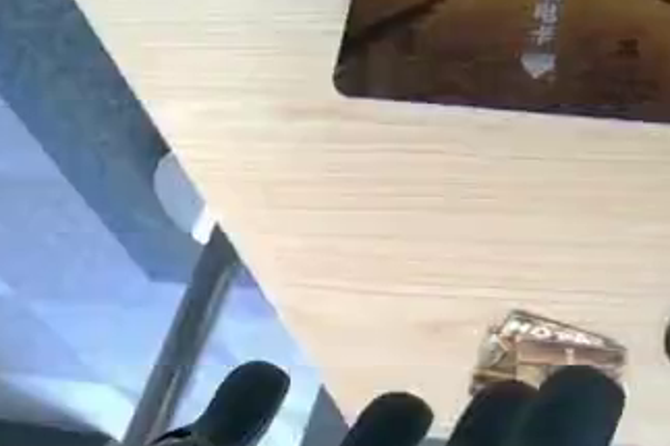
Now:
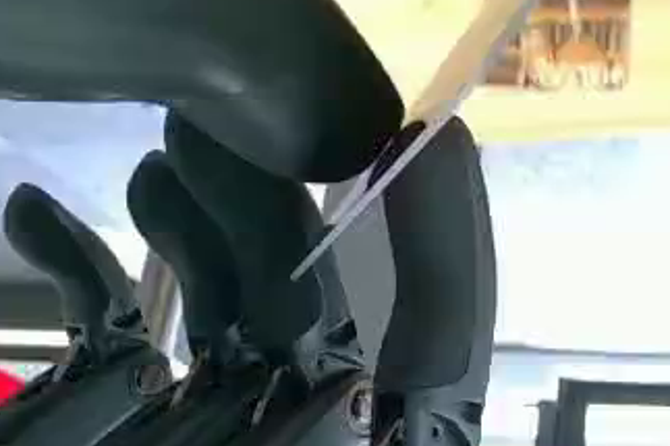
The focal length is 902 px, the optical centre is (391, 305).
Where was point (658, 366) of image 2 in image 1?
out of view
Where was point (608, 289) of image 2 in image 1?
out of view
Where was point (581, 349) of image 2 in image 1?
out of view
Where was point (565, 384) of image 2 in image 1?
out of view
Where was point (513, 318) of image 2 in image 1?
out of view
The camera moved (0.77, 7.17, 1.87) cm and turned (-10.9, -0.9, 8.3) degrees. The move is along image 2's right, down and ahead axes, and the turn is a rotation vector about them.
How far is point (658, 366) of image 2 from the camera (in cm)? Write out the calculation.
In image 1: out of view, so can't triangulate
Depth by eye ≈ 326.0 cm
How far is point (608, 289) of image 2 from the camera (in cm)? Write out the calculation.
In image 1: out of view, so can't triangulate
Depth by eye ≈ 269.4 cm
